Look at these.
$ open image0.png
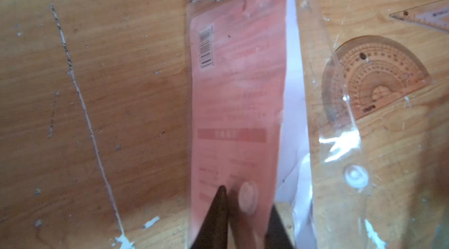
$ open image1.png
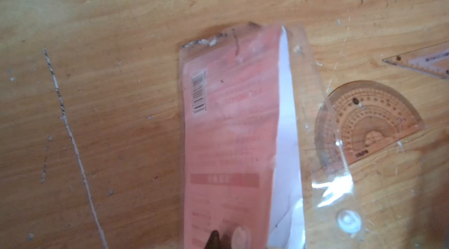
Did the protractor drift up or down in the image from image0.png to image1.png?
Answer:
down
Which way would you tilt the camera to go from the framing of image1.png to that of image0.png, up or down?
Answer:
down
